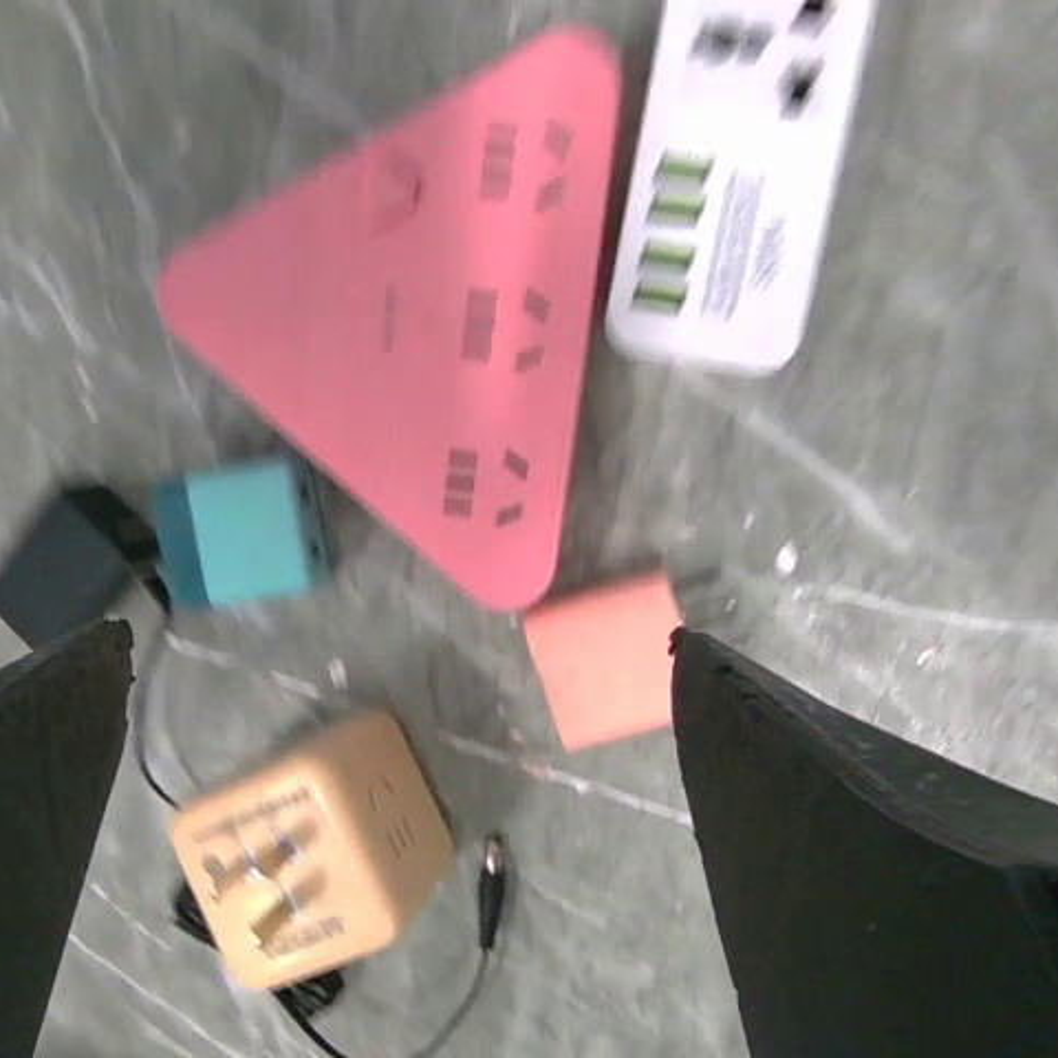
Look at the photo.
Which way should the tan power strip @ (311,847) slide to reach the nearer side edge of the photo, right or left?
Left.
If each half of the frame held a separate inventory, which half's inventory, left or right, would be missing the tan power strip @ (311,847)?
Right.
